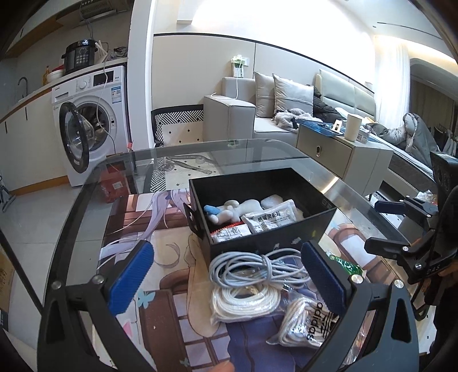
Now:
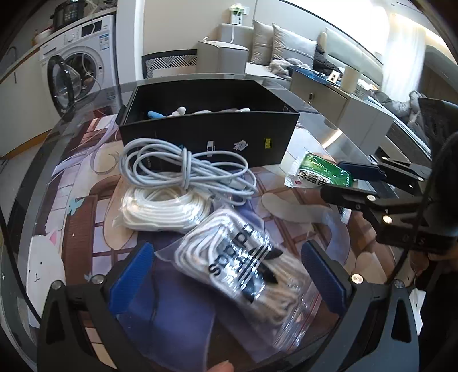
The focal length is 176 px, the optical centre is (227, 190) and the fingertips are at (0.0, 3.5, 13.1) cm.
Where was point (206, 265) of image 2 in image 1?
[304, 336]
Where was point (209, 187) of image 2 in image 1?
[285, 281]
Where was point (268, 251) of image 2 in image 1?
[333, 315]
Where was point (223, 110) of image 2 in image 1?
[268, 201]
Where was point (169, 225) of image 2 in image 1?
[259, 315]
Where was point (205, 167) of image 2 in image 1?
[280, 267]
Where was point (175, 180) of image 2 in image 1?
[258, 280]
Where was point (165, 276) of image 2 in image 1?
[256, 348]
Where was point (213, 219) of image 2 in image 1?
[299, 308]
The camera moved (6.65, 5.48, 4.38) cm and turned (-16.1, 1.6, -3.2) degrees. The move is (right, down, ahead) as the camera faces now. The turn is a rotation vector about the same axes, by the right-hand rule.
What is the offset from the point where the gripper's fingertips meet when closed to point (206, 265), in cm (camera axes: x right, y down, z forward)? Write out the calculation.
Same point in image 1: (304, 336)
Lens distortion: too large to triangulate
Depth ≈ 10.0 cm
Right of the camera ≈ -1.3 cm
Down from the camera ≈ 4.6 cm
From the fingertips = (right, down, depth) - fingertips = (-1.3, 4.6, 10.0) - (0.0, 3.5, 13.1) = (-1.3, 1.1, -3.1) cm
Between the fingers? maybe
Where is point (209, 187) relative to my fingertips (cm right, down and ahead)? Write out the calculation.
Same point in image 1: (285, 281)
Lens distortion: too large to triangulate
Depth ≈ 14.3 cm
Right of the camera = (x - centre x) × depth / focal length = (209 - 227) × 14.3 / 176 = -1.5 cm
Down from the camera = (y - centre y) × depth / focal length = (187 - 190) × 14.3 / 176 = -0.2 cm
From the fingertips = (right, down, depth) - fingertips = (-1.5, -0.2, 14.3) - (0.0, 3.5, 13.1) = (-1.5, -3.7, 1.2) cm
Between the fingers? no
